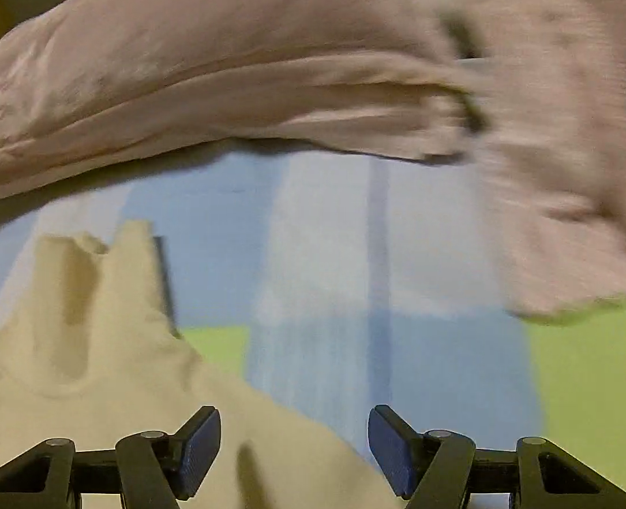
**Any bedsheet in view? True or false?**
true

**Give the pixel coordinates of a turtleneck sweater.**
x=90, y=350

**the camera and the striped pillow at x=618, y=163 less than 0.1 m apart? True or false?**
striped pillow not found

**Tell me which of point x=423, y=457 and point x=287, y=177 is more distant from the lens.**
point x=287, y=177

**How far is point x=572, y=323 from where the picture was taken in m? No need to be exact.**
0.17

